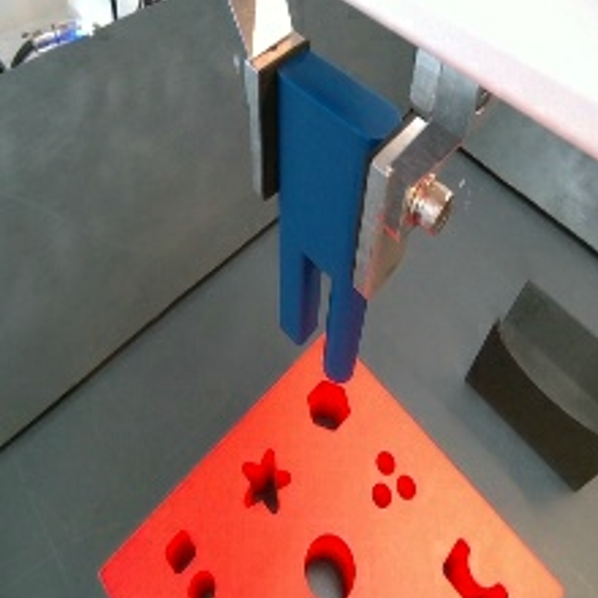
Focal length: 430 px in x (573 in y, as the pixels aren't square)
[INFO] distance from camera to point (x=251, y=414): 13.7 in.
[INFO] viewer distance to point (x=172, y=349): 17.0 in.
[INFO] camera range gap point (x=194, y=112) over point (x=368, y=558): 5.7 in.
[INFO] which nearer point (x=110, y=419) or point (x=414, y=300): Point (x=110, y=419).
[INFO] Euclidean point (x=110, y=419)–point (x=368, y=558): 9.8 in.
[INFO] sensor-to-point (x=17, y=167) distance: 14.4 in.
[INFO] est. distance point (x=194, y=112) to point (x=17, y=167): 6.6 in.
